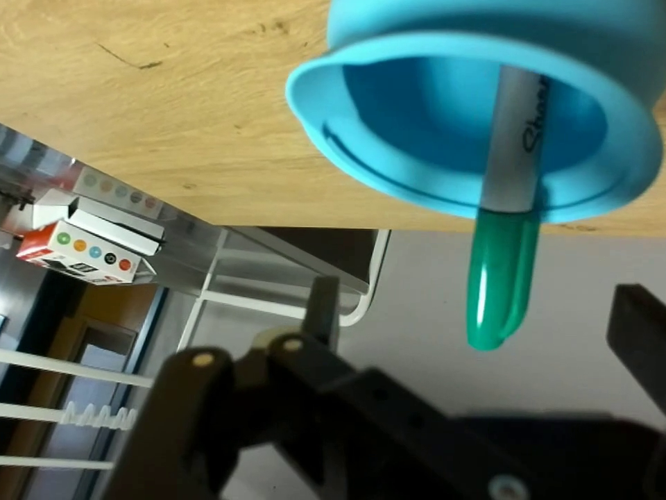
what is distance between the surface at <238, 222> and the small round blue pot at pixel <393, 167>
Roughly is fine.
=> 18 in
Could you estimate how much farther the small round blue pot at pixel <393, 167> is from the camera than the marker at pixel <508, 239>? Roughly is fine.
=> 1 in
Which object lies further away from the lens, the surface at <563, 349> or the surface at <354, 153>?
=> The surface at <563, 349>
